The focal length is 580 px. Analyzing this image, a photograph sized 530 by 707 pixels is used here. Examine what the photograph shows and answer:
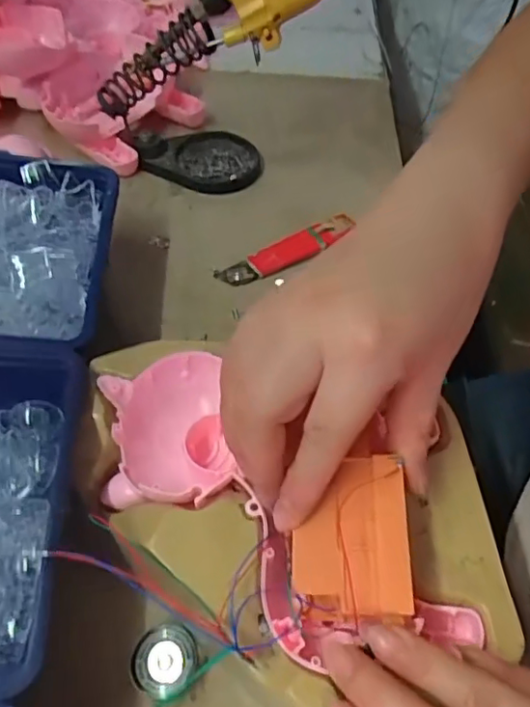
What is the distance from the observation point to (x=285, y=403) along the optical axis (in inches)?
7.88

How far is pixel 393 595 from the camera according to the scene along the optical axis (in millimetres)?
202

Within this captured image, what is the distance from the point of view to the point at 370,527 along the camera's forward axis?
216mm

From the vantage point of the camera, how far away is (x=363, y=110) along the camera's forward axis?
0.498 meters

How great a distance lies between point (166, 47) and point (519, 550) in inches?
14.81

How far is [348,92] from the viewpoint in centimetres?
52.1

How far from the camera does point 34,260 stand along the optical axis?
0.317m

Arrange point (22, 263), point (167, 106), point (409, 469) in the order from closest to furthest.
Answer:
point (409, 469) → point (22, 263) → point (167, 106)

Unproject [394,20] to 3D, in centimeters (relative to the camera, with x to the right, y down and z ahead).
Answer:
(16.9, -43.4, 76.7)

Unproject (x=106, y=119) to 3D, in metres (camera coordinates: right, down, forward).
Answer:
(-0.118, -0.175, 0.439)

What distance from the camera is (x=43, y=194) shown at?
1.122ft

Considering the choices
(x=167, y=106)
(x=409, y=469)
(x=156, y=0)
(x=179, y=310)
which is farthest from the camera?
(x=156, y=0)

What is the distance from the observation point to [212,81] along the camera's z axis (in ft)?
1.651

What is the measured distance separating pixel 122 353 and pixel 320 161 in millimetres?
254

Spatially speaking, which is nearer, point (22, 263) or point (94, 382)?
point (94, 382)

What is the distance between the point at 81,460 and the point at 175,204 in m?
0.227

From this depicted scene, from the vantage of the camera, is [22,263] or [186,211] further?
[186,211]

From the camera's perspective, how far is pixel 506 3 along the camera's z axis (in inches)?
29.43

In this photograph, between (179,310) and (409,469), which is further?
(179,310)

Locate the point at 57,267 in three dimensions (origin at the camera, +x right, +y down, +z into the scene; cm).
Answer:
(-11.4, -4.7, 32.0)

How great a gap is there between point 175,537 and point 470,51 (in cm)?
77.1

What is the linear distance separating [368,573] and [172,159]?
13.51 inches

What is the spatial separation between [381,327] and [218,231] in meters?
0.249
